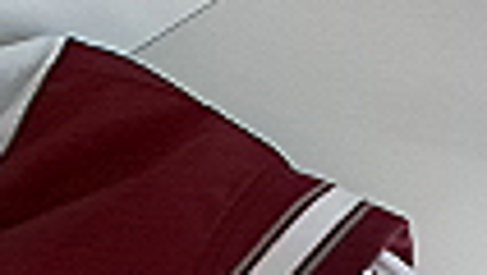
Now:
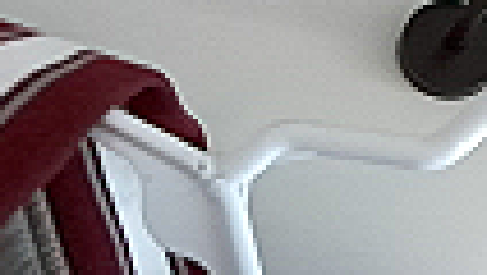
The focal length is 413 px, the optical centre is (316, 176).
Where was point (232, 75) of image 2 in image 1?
[430, 197]
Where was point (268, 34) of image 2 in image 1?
[461, 164]
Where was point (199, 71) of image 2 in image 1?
[404, 191]
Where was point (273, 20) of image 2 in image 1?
[466, 153]
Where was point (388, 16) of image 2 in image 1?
out of view
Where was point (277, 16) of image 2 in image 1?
[470, 149]
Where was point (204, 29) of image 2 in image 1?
[409, 157]
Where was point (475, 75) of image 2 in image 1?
out of view
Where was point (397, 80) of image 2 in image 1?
out of view
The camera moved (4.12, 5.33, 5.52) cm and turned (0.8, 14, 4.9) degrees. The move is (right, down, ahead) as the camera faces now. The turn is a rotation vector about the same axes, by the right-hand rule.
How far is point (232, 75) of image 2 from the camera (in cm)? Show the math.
Same point in image 1: (430, 197)
Lens distortion: small
Without the rotation = (430, 197) rotated by (-0.8, -14, -4.9) degrees = (328, 197)
Shift in y = 197 − 75 = 122 px
Pixels from centre = 197 − 176 = 21 px
Depth = (focal length × move down − pixels from centre × move ahead) ÷ shift = (413 × 5.33 − 21 × 5.52) ÷ 122 = (2201.29 − 115.92) ÷ 122 = 2085.37 ÷ 122 = 17.1 cm
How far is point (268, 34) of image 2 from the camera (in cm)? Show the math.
Same point in image 1: (461, 164)
Lens distortion: small
Without the rotation = (461, 164) rotated by (-0.8, -14, -4.9) degrees = (354, 163)
Shift in y = 163 − 34 = 129 px
Pixels from centre = 163 − 176 = -13 px
Depth = (focal length × move down − pixels from centre × move ahead) ÷ shift = (413 × 5.33 − (-13) × 5.52) ÷ 129 = (2201.29 − (-71.76)) ÷ 129 = 2273.05 ÷ 129 = 17.6 cm
